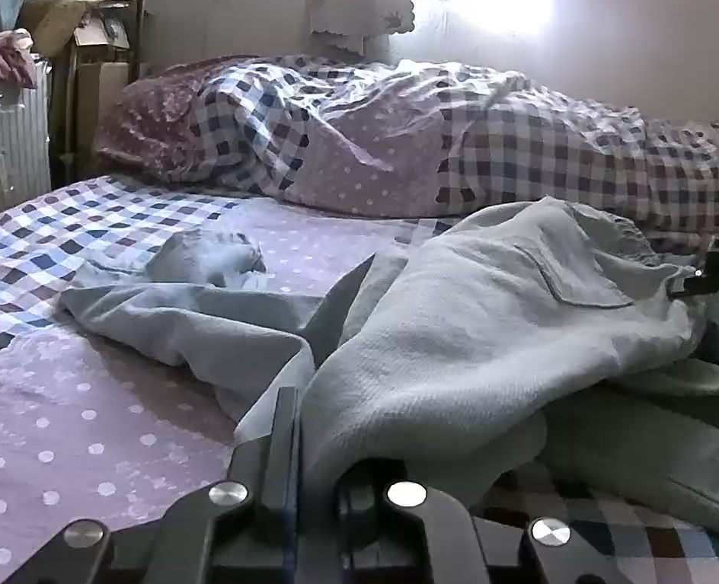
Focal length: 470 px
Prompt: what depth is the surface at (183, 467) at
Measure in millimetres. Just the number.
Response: 216

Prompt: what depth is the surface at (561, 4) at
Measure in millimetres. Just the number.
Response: 1051

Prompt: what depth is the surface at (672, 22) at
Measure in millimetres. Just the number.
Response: 984

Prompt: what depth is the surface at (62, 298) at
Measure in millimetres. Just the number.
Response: 354

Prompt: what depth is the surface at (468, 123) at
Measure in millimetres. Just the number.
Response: 734

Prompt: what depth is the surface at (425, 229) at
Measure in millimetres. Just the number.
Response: 665

